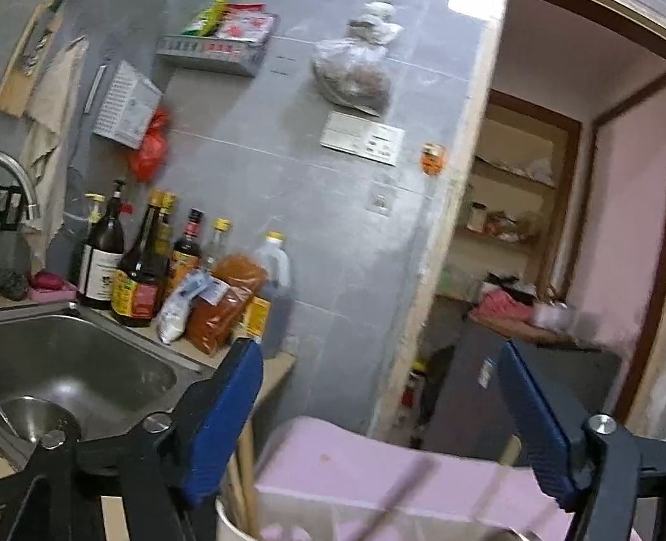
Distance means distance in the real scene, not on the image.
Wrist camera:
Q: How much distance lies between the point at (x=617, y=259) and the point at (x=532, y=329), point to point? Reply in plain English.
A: In the real scene, the point at (x=617, y=259) and the point at (x=532, y=329) are separated by 0.55 meters, point to point.
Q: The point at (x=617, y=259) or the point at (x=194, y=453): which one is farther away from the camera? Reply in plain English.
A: Of the pair the point at (x=617, y=259) and the point at (x=194, y=453), the one farther out is the point at (x=617, y=259).
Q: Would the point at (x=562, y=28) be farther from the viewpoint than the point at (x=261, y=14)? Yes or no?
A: yes
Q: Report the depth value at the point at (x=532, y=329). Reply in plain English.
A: The estimated depth of the point at (x=532, y=329) from the camera is 1.27 meters.
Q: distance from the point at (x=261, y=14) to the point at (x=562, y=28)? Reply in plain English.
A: Measured point to point, the point at (x=261, y=14) and the point at (x=562, y=28) are 1.53 meters apart.
